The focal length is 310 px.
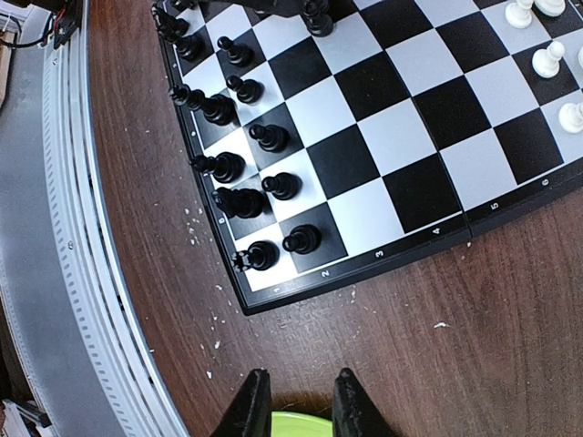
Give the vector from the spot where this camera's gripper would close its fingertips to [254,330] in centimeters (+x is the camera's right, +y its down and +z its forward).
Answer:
(-3.1, 2.6, 11.3)

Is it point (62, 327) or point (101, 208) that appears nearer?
point (101, 208)

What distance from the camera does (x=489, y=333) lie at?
0.482ft

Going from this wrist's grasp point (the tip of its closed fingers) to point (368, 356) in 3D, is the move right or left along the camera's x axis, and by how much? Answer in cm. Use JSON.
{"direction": "right", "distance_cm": 4.3}

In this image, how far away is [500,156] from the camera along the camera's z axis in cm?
12.9

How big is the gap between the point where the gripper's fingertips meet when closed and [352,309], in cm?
9.2

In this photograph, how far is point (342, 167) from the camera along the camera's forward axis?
0.16m

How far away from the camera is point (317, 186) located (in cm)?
16.6

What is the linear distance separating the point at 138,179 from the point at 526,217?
0.941ft

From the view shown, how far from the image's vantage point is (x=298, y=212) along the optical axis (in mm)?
171

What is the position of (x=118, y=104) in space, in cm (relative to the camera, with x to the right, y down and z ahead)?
(-17.4, -11.0, 25.6)

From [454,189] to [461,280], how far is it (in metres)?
0.05

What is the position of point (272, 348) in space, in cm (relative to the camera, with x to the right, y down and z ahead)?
(-1.6, 9.1, 20.0)

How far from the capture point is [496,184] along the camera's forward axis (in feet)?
0.43

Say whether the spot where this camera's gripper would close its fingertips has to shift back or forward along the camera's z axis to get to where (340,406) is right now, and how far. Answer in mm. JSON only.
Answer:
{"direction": "back", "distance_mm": 17}

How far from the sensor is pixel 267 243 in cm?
17.8

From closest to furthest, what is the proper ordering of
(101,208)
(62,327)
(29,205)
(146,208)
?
(146,208)
(101,208)
(62,327)
(29,205)

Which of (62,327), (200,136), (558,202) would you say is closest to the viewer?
(558,202)

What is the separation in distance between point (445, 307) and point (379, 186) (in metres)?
0.08

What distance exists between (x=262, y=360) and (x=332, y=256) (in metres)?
0.10

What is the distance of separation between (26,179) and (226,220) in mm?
416

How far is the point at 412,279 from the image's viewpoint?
0.540ft

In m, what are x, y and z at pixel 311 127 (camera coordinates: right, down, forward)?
(0.008, -0.049, 0.166)

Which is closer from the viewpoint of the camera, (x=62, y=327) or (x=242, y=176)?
(x=242, y=176)

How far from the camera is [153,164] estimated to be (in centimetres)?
23.6

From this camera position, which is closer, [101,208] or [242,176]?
[242,176]

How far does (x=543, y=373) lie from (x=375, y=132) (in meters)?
0.18
